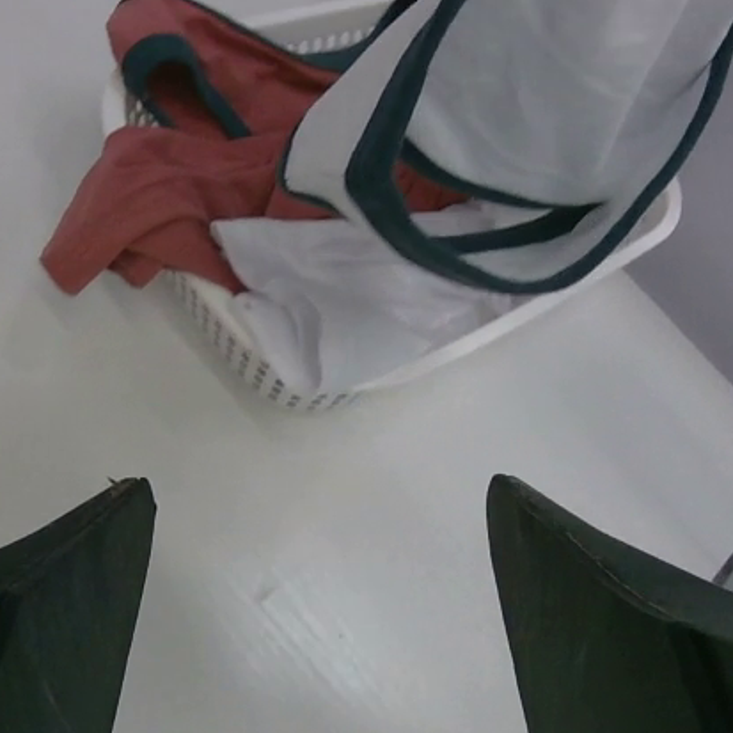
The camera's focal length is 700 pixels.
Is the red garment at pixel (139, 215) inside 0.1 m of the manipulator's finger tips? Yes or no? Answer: No
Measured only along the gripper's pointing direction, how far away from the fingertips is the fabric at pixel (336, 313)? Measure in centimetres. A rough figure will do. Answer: Approximately 15 cm.
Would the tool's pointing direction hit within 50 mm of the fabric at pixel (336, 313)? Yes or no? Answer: No
